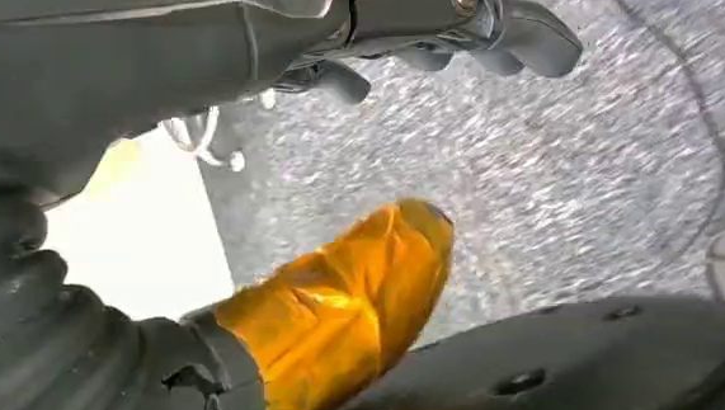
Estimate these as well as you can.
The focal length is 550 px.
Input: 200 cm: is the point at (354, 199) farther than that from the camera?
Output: Nope.
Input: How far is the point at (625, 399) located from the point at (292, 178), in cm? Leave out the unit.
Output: 131.1
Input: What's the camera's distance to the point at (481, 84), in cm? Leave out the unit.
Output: 89.7
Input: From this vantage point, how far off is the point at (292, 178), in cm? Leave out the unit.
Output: 136.2
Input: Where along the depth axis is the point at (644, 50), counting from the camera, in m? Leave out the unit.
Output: 0.685
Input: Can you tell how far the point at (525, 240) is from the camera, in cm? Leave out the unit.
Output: 87.4
